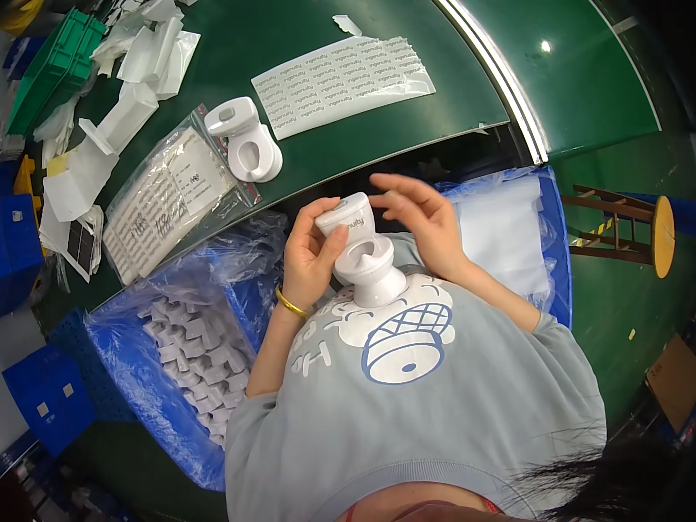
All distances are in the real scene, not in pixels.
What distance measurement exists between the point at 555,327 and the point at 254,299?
0.500 meters

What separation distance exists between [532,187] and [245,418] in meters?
1.101

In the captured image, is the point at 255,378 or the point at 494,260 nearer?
the point at 255,378

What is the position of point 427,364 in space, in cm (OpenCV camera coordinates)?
(7.1, 8.9, 21.5)

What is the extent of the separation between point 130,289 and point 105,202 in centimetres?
19.1

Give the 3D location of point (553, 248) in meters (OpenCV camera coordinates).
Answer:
(0.803, -0.060, 0.805)

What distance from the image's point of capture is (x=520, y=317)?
11.73 inches

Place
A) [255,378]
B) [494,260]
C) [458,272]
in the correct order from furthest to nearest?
[494,260]
[255,378]
[458,272]

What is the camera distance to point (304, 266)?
0.296 meters

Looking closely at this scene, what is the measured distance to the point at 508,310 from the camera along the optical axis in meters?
0.297

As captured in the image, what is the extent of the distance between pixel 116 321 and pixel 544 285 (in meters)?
1.446

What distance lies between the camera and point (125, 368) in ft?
1.667

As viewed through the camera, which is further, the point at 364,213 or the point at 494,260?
the point at 494,260

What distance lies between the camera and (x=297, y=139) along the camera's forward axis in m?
0.363

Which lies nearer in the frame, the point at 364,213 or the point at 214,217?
the point at 364,213

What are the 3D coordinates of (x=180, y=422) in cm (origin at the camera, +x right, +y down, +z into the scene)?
(-51.3, 50.7, 60.0)

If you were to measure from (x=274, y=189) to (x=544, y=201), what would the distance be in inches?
38.45

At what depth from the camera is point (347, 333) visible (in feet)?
0.823

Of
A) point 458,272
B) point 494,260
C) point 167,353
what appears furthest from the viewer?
point 494,260

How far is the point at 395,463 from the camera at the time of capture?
0.151 metres

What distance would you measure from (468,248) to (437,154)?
0.463 metres

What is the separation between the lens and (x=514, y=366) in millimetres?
181

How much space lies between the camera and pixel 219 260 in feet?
1.307
